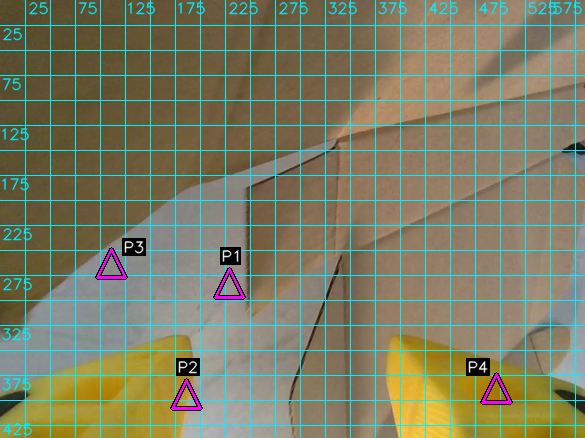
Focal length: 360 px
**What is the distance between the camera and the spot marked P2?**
roughly 9.0 cm

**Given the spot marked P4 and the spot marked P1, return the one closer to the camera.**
the spot marked P4

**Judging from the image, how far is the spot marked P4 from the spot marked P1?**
roughly 15.6 cm

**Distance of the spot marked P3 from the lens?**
roughly 18.9 cm

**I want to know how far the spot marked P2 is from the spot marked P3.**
roughly 12.2 cm

